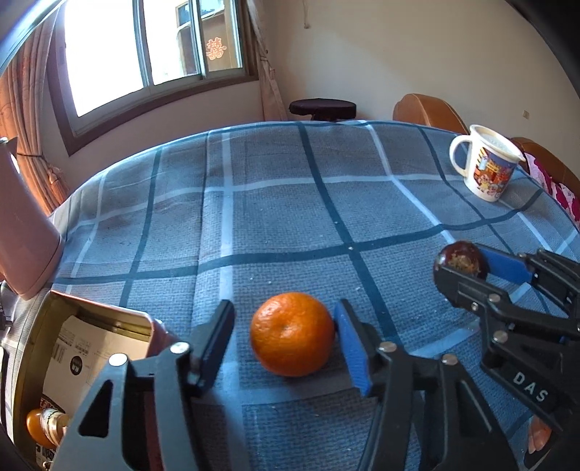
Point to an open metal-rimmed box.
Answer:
(83, 348)

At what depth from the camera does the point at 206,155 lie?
0.845ft

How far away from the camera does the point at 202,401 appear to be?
101 mm

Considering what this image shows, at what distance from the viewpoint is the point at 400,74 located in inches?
55.55

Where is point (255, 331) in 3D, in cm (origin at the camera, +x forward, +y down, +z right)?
(10.7, 4.3, -1.4)

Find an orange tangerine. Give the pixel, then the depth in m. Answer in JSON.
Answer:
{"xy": [292, 333], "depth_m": 0.099}

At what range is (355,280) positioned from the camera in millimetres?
158

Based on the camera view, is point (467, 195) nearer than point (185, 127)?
Yes

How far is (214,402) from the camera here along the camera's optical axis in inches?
3.96

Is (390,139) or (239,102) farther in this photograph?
(239,102)

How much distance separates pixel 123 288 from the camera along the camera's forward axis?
0.17 meters

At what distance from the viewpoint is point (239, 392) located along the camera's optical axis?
4.13 inches

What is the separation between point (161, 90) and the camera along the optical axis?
36.71 inches

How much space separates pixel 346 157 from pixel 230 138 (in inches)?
6.07

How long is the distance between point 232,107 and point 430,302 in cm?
190.9

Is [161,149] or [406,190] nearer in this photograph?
[406,190]

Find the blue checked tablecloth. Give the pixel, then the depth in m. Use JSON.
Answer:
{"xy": [276, 203], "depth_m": 0.226}

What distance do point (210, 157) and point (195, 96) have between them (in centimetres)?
135.6

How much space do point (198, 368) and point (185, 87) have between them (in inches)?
63.07

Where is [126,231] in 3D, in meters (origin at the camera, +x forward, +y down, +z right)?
(0.218, -0.020, -0.189)

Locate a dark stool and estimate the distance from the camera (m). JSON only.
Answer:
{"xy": [323, 109], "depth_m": 1.534}
